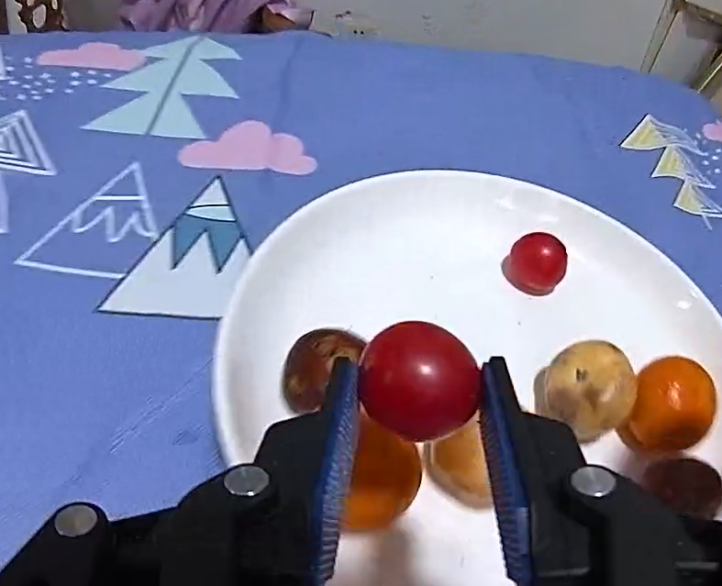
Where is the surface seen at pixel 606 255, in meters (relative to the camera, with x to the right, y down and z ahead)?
(0.142, -0.020, 0.304)

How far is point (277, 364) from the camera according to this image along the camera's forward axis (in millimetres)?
236

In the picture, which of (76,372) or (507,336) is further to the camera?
(507,336)

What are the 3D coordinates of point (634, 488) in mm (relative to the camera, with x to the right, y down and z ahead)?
(40, 30, 74)

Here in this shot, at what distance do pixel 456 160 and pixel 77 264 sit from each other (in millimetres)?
252

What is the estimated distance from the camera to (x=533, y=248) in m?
0.284

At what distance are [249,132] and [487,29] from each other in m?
1.102

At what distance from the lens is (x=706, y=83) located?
122.4cm

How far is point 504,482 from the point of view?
8.5cm

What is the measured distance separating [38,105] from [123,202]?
0.454ft

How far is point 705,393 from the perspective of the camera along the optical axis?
218 mm

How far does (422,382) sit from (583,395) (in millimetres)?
137

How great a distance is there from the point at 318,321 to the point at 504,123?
0.249m

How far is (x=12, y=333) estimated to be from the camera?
239mm

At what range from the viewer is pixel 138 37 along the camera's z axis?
425mm

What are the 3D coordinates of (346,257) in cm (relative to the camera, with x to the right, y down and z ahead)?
(-0.7, -1.8, 27.9)

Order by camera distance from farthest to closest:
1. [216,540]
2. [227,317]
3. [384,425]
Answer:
[227,317] > [384,425] > [216,540]

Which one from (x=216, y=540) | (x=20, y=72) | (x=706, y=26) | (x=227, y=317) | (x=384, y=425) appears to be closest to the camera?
(x=216, y=540)

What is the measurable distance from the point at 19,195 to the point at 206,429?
0.638 ft

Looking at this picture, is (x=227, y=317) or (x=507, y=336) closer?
(x=227, y=317)

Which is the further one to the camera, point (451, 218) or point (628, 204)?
point (628, 204)

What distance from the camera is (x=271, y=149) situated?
13.85 inches

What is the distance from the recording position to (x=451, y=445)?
0.201 metres
